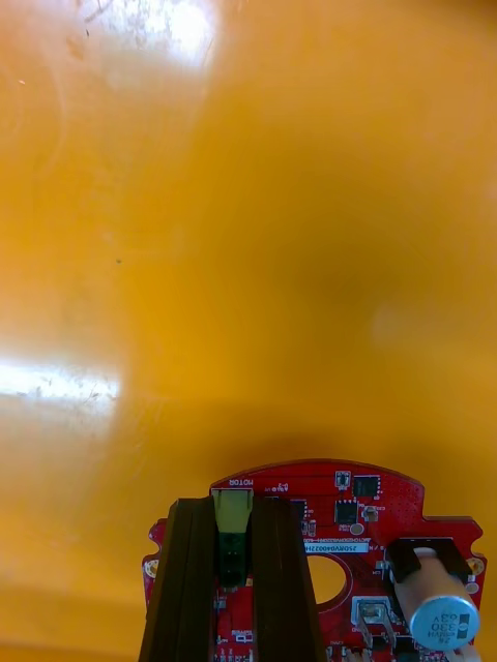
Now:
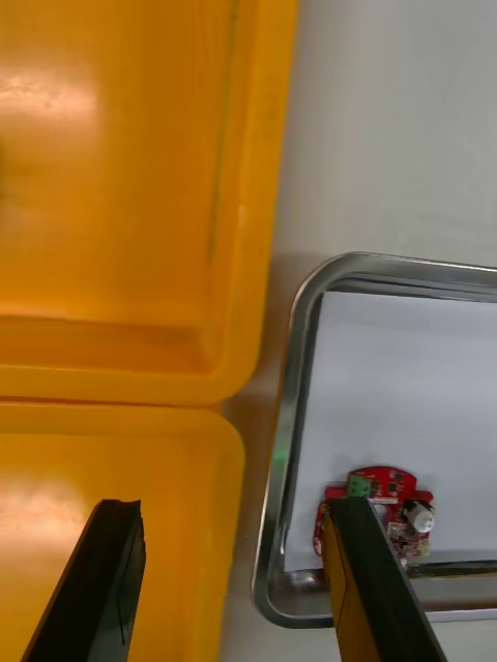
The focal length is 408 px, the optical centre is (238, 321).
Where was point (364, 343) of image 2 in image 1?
out of view
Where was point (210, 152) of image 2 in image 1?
out of view
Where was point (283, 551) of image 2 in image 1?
out of view
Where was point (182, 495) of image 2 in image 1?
out of view
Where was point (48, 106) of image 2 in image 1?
out of view
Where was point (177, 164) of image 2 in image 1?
out of view
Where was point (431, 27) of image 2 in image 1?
out of view
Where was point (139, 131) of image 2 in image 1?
out of view
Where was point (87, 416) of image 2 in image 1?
out of view
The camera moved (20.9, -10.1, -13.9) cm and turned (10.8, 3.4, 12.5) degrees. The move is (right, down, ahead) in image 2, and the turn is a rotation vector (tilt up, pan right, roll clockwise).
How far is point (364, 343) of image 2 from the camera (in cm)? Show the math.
Match in image 1: out of view, so can't triangulate
Depth by eye ≈ 26.6 cm
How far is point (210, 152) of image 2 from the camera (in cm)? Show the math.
Match in image 1: out of view, so can't triangulate
Depth by eye ≈ 22.6 cm
